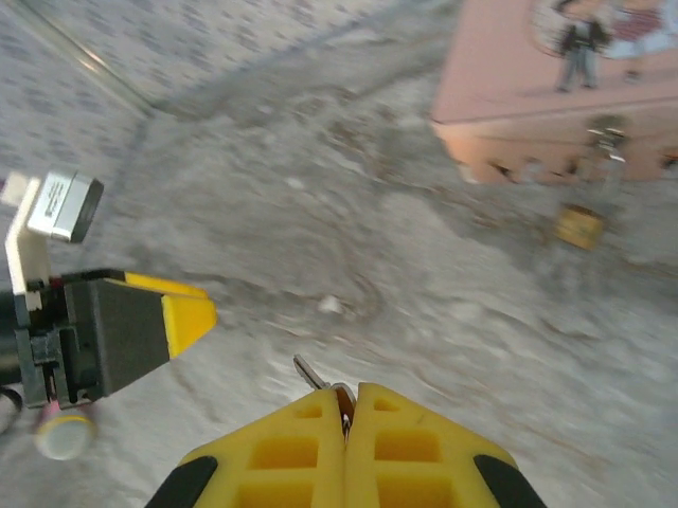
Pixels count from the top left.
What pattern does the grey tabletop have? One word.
marbled
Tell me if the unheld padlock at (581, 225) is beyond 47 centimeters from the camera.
no
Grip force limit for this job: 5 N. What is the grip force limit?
5 N
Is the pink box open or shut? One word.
shut
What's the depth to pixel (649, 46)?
around 25.1 centimeters
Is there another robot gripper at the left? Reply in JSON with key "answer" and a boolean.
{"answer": true}
